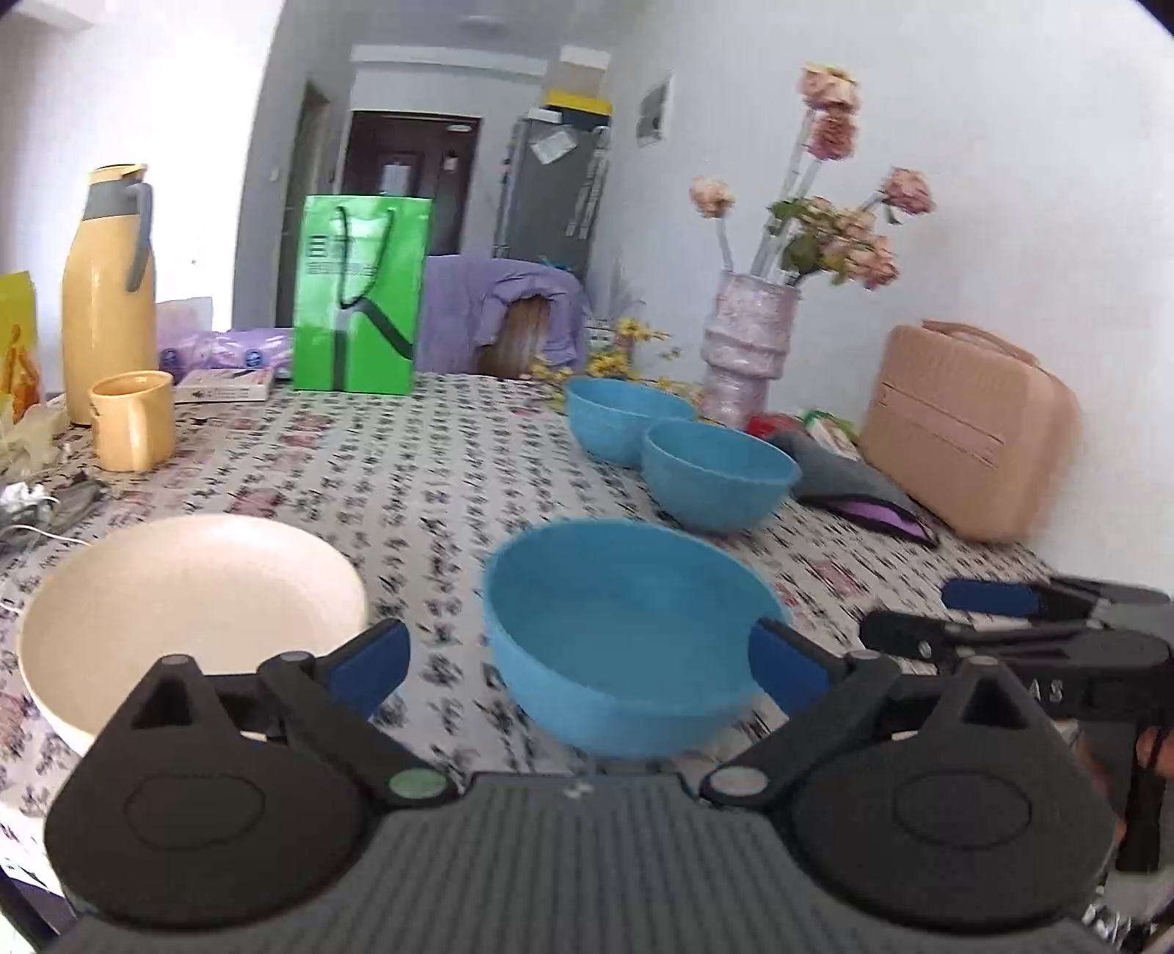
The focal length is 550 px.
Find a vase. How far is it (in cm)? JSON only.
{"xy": [748, 329], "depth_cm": 73.7}
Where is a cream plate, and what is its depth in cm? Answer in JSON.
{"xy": [226, 591], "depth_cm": 27.2}
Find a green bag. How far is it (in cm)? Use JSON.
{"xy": [365, 246], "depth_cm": 61.6}
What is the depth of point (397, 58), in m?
3.275
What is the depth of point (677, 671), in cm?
26.8
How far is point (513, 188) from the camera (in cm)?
282.3
